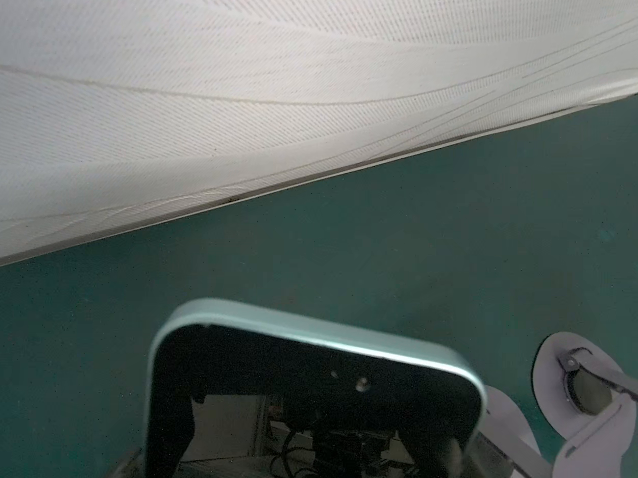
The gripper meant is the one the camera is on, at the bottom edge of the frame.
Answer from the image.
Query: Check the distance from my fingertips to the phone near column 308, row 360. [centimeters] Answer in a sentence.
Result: The gap between the jaw tips and the phone near column 308, row 360 is about 4.6 cm.
